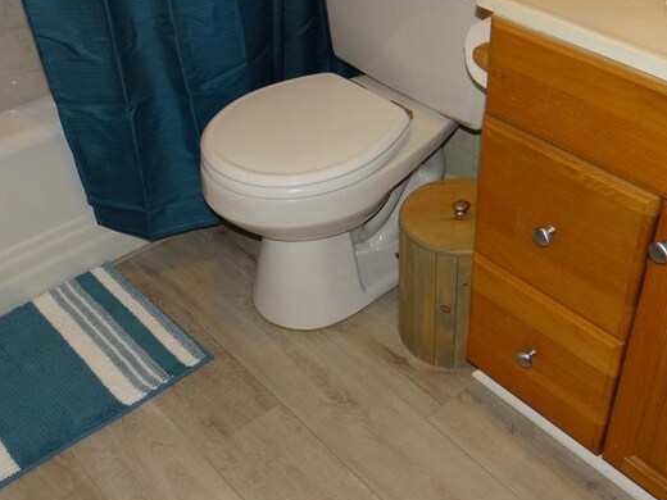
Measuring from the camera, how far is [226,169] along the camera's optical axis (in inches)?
60.3

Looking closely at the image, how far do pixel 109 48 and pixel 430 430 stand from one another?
0.96 meters

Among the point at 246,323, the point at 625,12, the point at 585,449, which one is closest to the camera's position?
the point at 625,12

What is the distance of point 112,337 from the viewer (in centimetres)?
183

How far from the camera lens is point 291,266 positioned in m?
1.74

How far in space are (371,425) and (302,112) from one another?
2.04 ft

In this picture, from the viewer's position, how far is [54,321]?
6.15ft

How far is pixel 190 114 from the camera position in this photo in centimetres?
184

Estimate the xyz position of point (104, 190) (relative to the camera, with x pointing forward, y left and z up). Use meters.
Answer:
(1.87, 0.50, 0.13)

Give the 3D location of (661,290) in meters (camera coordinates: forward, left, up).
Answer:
(1.12, -0.44, -0.05)

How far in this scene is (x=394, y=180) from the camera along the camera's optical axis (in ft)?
5.29

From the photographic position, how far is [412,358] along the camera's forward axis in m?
1.73

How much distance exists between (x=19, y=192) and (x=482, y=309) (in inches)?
40.9

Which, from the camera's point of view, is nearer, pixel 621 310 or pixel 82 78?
pixel 621 310

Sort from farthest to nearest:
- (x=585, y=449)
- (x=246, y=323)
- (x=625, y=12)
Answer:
(x=246, y=323) → (x=585, y=449) → (x=625, y=12)

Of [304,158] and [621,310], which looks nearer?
[621,310]

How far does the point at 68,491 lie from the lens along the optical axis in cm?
152

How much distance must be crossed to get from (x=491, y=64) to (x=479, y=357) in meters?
0.58

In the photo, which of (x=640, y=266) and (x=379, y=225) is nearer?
(x=640, y=266)

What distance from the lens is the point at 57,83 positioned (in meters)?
1.69

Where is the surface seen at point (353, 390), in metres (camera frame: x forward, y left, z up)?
(1.67, -0.04, -0.28)

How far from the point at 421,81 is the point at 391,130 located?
0.15 metres

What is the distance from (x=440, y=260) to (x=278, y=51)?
0.67m
